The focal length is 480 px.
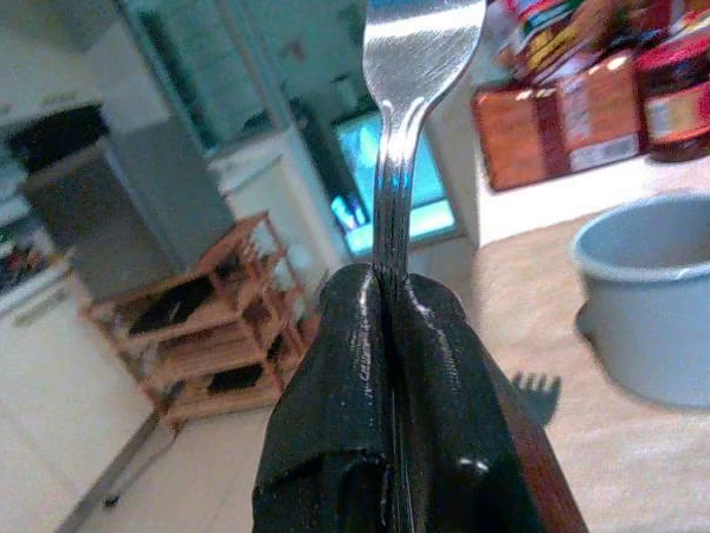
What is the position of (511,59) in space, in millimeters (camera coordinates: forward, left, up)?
(545, -178, 234)

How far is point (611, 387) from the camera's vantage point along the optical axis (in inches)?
10.62

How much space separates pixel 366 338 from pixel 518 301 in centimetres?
33.2

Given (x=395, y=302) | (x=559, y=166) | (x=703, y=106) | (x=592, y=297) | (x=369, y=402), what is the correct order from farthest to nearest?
(x=559, y=166), (x=703, y=106), (x=592, y=297), (x=395, y=302), (x=369, y=402)

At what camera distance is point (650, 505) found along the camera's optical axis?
21.0cm

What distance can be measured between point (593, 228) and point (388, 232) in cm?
21.7

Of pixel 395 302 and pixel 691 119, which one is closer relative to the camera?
pixel 395 302

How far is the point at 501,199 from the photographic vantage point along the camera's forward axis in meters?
0.60

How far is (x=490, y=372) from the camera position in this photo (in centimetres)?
6.7

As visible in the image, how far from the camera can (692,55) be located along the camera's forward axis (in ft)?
1.48

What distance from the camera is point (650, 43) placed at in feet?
1.60

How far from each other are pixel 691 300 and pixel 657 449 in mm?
73

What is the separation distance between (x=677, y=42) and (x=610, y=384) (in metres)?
0.39

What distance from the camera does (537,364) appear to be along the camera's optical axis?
309 mm

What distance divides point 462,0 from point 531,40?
18.46 inches

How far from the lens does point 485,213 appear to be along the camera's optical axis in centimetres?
57.7

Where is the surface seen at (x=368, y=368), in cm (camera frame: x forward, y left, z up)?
(6.7, -0.2, -1.4)

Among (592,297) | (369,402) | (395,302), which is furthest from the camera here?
(592,297)

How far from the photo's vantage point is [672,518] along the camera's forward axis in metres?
0.20

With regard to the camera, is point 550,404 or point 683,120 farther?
point 683,120

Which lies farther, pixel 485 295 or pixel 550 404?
pixel 485 295

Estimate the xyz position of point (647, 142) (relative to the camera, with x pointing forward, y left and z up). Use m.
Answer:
(0.527, -0.320, 0.135)

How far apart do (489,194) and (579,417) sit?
0.41m
